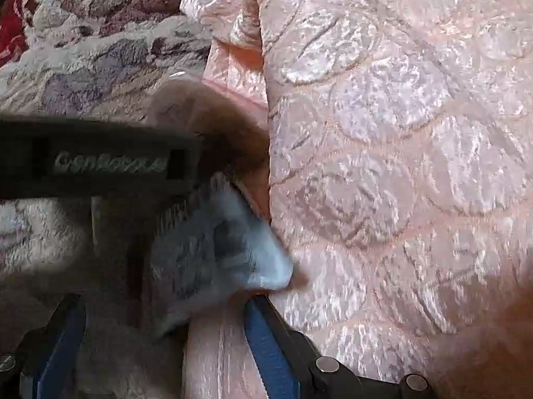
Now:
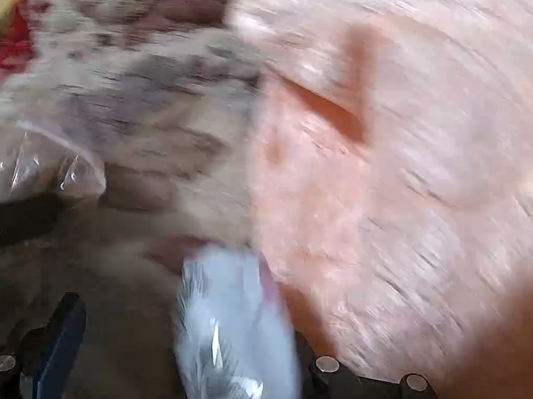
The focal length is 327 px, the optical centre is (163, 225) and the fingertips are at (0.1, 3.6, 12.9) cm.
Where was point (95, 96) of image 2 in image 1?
[76, 74]
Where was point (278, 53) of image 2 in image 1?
[216, 24]
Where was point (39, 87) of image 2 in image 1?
[29, 71]
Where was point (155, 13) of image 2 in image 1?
[129, 6]
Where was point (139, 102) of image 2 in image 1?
[111, 76]
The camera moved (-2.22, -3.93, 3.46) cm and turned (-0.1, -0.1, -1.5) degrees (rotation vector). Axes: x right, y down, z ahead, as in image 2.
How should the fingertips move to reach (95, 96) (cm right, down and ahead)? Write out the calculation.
Match in image 1: (76, 74)
Lens distortion: too large to triangulate
Estimated depth ≈ 21.6 cm
Right of the camera ≈ -4.8 cm
Down from the camera ≈ -9.2 cm
From the fingertips = (right, down, depth) − fingertips = (-4.8, -9.2, 21.6) − (0.1, 3.6, 12.9) = (-4.9, -12.8, 8.7) cm
Is that point where the fingertips would close? no
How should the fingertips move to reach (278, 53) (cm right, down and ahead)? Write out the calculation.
Match in image 1: (216, 24)
Lens distortion: too large to triangulate
Estimated depth ≈ 12.2 cm
Right of the camera ≈ 5.0 cm
Down from the camera ≈ -7.5 cm
From the fingertips = (right, down, depth) − fingertips = (5.0, -7.5, 12.2) − (0.1, 3.6, 12.9) = (4.9, -11.1, -0.7) cm
Is that point where the fingertips would close? no
